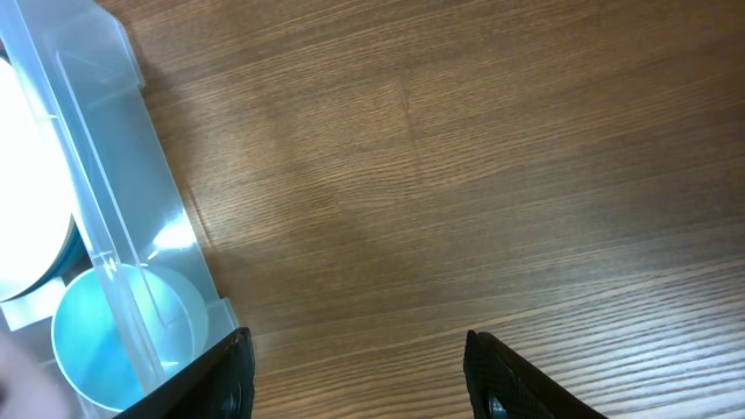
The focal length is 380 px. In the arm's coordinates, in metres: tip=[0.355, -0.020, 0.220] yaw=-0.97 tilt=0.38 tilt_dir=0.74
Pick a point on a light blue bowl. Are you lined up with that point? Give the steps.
Light blue bowl: at (94, 361)
Where the gripper would land: (384, 236)
Offset right in the picture ≈ -0.230 m
Offset up in the picture ≈ -0.100 m
Picture right, in the arm's axes = (cos(yaw), sin(yaw)) = (cos(-0.97), sin(-0.97)) = (0.565, -0.825)
Picture up, in the arm's axes = (-sin(yaw), cos(yaw)) = (0.825, 0.565)
Move = offset right × picture right + offset up × picture up = -0.230 × (0.565, -0.825) + (-0.100) × (0.825, 0.565) = (-0.212, 0.133) m
Goal = tip + move = (0.355, -0.020) + (-0.212, 0.133) = (0.143, 0.113) m
Length of the move = √((-0.212)² + 0.133²) = 0.250 m
Lined up (within 0.02 m)? 0.250 ≥ 0.02, so no
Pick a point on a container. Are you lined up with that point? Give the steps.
Container: at (68, 48)
Where the gripper would land: (384, 236)
Offset right in the picture ≈ -0.207 m
Offset up in the picture ≈ 0.131 m
Picture right, in the arm's axes = (cos(yaw), sin(yaw)) = (cos(-0.97), sin(-0.97)) = (0.565, -0.825)
Picture up, in the arm's axes = (-sin(yaw), cos(yaw)) = (0.825, 0.565)
Move = offset right × picture right + offset up × picture up = -0.207 × (0.565, -0.825) + 0.131 × (0.825, 0.565) = (-0.009, 0.245) m
Goal = tip + move = (0.355, -0.020) + (-0.009, 0.245) = (0.346, 0.225) m
Length of the move = √((-0.009)² + 0.245²) = 0.245 m
Lined up (within 0.02 m)? 0.245 ≥ 0.02, so no
